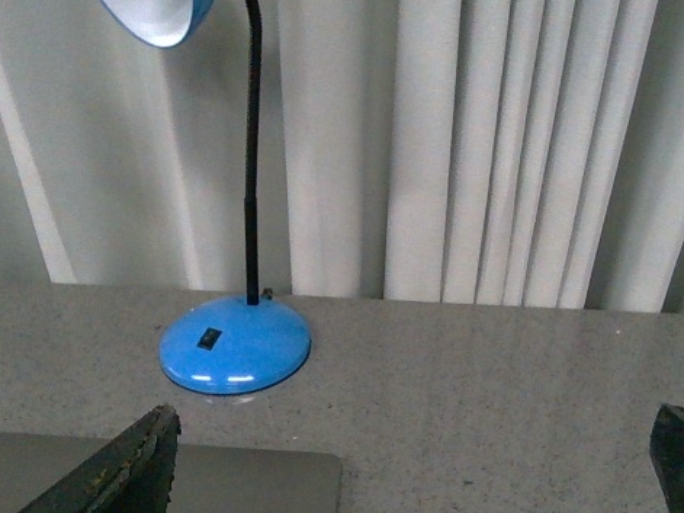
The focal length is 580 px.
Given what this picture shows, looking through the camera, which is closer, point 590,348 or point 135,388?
point 135,388

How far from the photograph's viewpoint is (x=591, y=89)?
0.485 meters

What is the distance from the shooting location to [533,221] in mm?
560

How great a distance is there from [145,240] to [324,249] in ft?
0.712

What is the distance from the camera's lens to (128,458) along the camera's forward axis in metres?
0.080

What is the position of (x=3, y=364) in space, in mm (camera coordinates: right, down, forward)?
(-310, 99, 530)

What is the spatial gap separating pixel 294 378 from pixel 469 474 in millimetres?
176

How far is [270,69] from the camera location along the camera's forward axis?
53.9cm

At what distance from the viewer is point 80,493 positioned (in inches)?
2.86

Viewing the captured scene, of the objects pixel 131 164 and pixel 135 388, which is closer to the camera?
pixel 135 388

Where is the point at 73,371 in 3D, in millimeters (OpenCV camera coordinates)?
(-242, 104, 519)

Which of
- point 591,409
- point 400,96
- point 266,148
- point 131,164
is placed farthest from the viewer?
point 131,164

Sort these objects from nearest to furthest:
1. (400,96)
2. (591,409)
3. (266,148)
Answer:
(591,409)
(400,96)
(266,148)

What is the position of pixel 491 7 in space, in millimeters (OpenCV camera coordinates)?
(118, -195, 461)

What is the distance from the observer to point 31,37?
53.3 centimetres

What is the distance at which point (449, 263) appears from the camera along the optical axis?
59.7cm

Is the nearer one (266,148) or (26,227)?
(266,148)

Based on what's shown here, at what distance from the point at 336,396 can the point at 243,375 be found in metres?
0.081

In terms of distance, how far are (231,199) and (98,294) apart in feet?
0.608

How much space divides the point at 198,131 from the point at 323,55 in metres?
0.143

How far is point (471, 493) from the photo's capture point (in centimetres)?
39.0

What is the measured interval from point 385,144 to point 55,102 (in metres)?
0.319

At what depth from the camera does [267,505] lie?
0.377m
